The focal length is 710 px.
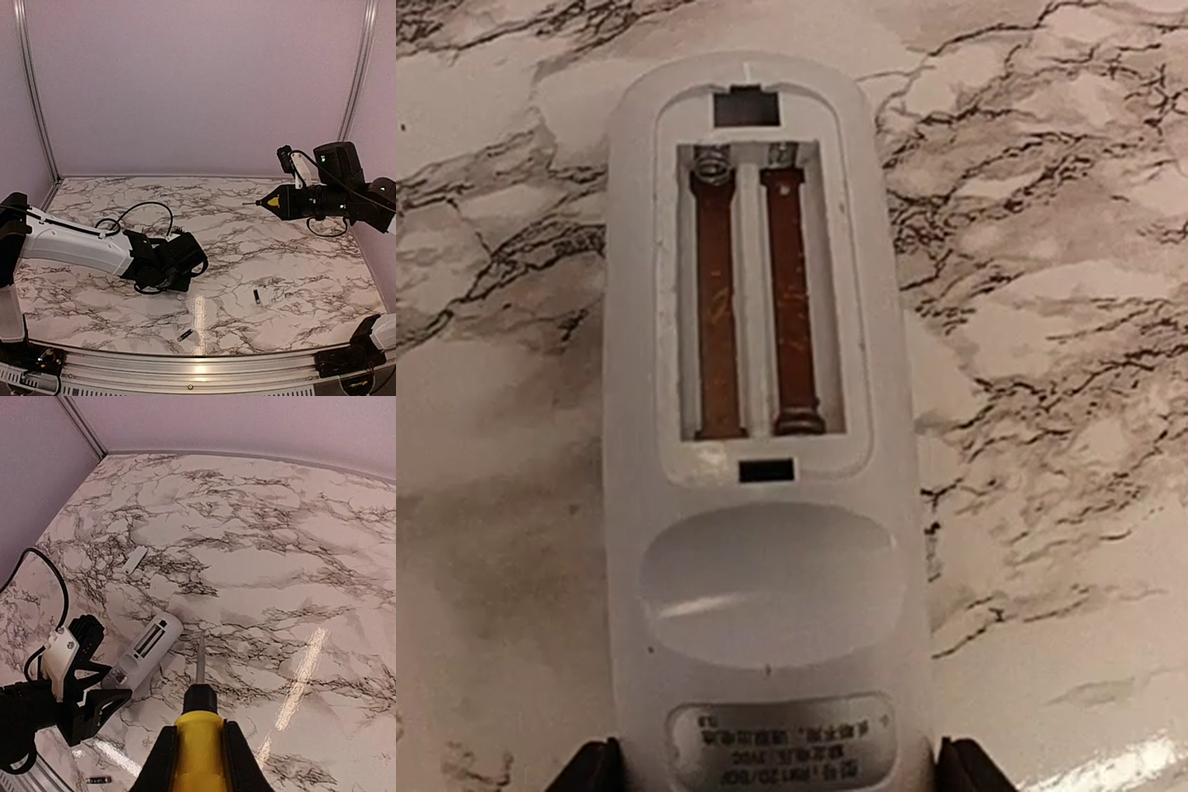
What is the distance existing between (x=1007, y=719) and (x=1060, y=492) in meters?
0.049

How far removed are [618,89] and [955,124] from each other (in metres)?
0.082

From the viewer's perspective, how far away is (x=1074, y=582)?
14.0cm

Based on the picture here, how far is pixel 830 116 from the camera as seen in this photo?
4.19 inches

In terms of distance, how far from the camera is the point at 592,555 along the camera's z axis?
0.450 ft

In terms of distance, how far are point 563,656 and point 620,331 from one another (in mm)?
75

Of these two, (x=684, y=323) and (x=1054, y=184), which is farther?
(x=1054, y=184)

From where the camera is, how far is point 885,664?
0.084 m

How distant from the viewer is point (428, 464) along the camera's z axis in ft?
0.457

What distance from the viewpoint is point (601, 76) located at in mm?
160

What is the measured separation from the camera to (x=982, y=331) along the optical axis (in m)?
0.150

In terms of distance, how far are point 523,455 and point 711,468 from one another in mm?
69

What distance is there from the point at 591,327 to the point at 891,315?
74 millimetres

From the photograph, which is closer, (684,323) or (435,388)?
(684,323)

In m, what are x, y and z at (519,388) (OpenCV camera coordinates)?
(-0.058, -0.002, 0.144)

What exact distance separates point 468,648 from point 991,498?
114 mm

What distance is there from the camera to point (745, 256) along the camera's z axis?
3.98 inches

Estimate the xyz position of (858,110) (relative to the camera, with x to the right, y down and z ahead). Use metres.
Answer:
(0.011, -0.046, 0.108)

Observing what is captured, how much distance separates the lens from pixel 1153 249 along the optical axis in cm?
15.7

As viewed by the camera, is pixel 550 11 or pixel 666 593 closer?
pixel 666 593

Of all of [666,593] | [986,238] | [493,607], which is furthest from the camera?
[986,238]

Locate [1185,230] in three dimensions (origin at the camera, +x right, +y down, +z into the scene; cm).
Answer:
(10.0, -4.2, 15.9)

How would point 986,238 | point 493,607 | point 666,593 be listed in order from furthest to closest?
point 986,238, point 493,607, point 666,593
